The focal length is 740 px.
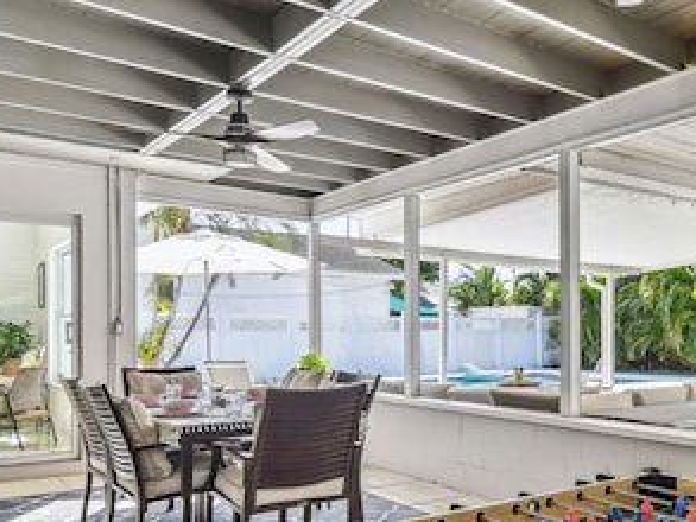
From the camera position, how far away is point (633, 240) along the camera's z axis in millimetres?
7543

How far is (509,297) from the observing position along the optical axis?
850 centimetres

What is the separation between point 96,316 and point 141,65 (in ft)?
9.46

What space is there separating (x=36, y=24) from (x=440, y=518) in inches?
134

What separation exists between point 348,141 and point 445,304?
2399 mm

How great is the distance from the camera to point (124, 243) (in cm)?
678

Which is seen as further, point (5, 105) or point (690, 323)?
point (690, 323)

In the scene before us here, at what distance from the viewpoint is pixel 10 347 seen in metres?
6.83

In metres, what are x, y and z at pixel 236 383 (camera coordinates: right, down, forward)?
(-0.95, 1.10, 6.65)

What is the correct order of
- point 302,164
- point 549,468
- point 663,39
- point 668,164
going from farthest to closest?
point 302,164
point 668,164
point 549,468
point 663,39

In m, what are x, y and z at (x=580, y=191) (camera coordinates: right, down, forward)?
(1.60, -0.48, 4.96)

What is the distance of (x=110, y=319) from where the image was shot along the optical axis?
21.9 ft

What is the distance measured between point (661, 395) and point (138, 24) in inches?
154

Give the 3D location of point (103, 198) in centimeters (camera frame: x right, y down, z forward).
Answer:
(-202, -49, 680)

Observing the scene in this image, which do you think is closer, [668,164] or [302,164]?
[668,164]

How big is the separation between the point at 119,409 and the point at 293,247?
4.41 meters

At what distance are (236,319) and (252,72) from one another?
393 cm

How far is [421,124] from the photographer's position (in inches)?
205

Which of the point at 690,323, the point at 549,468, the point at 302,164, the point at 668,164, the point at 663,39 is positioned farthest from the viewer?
the point at 690,323

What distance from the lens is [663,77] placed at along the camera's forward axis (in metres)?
4.04

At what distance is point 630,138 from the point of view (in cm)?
439

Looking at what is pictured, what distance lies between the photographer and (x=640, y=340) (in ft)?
30.3

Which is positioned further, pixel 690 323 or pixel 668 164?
pixel 690 323
